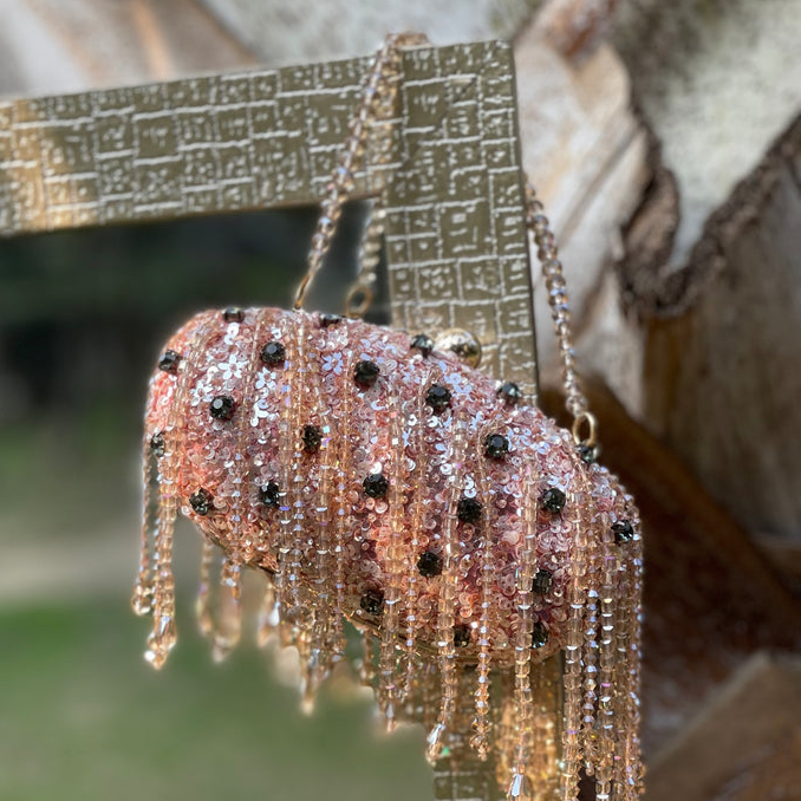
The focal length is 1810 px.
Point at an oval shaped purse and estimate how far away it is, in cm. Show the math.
Pixel: (410, 529)
Edges: (215, 316), (637, 794)
Apparent size = sqrt((637 - 215)**2 + (794 - 316)**2) = 638 px
Real size ~ 22.0 cm
Depth = focal length * real size / apparent size = 1810 * 22.0 / 638 = 62.4 cm
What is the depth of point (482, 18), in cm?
88.6
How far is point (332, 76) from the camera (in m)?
0.683
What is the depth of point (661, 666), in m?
0.871
